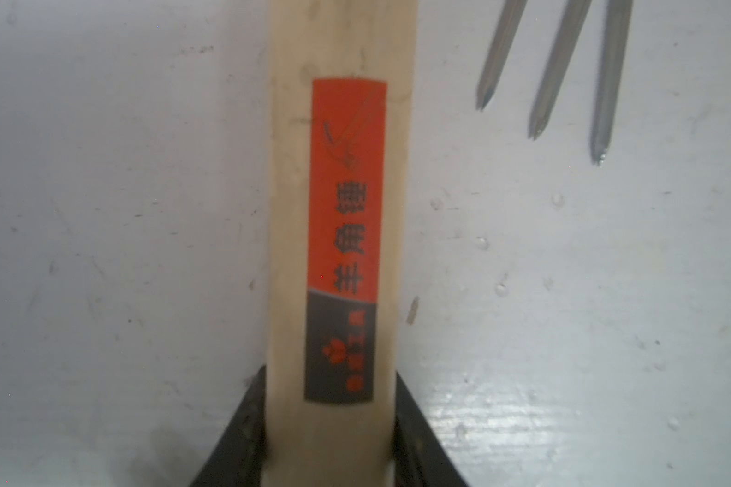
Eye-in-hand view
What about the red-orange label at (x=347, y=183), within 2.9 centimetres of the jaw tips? No.
